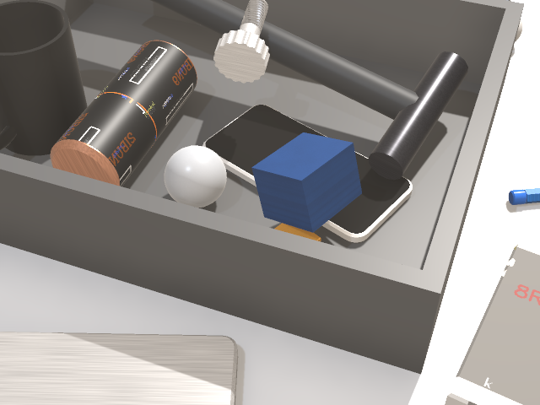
Q1. Kindly provide the distance between the block @ (308, 180) and the hammer @ (350, 81). Reply in plain English.
A1. The straight-line distance between the block @ (308, 180) and the hammer @ (350, 81) is 133 mm.

Q2. Kindly provide the distance between the bolt @ (245, 46) and the can @ (127, 115). Reply in plain English.
A2. The straight-line distance between the bolt @ (245, 46) and the can @ (127, 115) is 94 mm.

Q3. Kindly provide the distance between the spot at (369, 89) and the spot at (28, 230). Reply in plain English.
A3. The straight-line distance between the spot at (369, 89) and the spot at (28, 230) is 256 mm.

Q4. Kindly provide the distance between the spot at (228, 175) and the spot at (348, 35). Reply in plain English.
A4. The straight-line distance between the spot at (228, 175) and the spot at (348, 35) is 180 mm.

